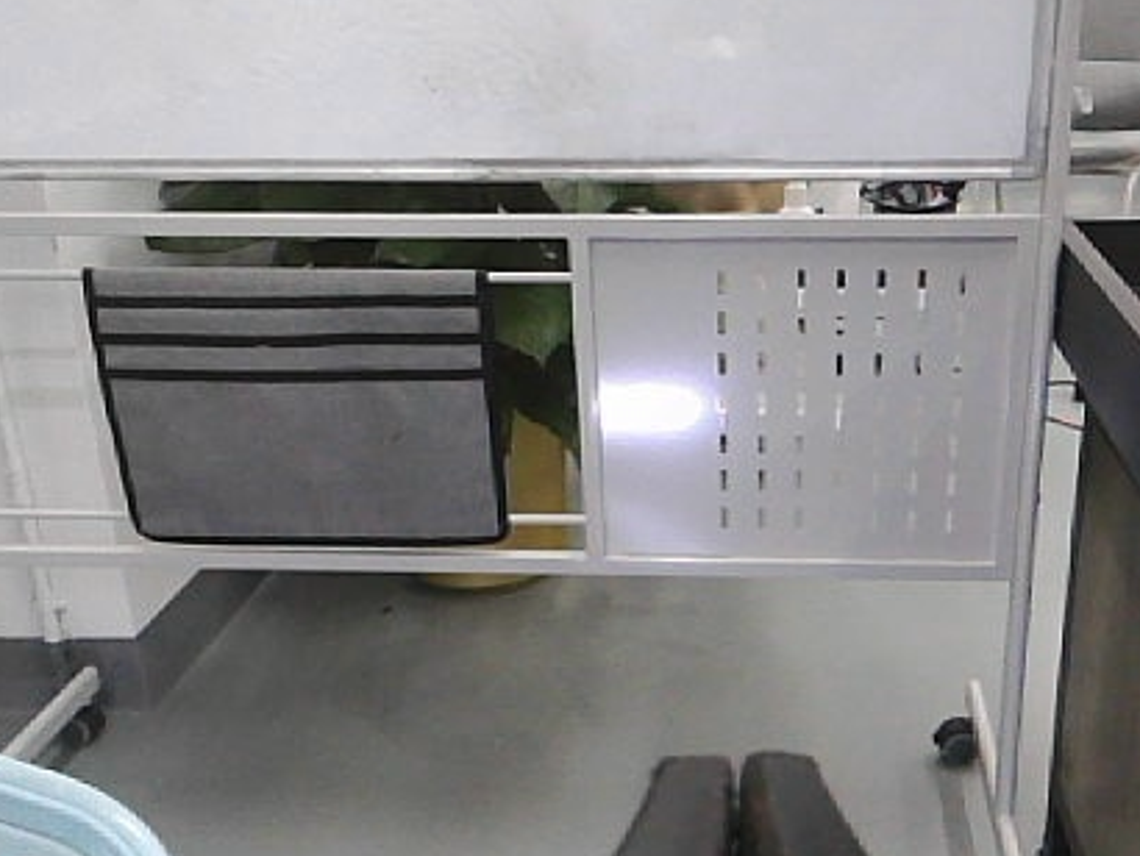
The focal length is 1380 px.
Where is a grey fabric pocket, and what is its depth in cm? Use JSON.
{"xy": [290, 404], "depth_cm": 140.4}
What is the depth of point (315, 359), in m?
1.38
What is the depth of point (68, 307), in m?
1.75
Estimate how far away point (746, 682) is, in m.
2.04
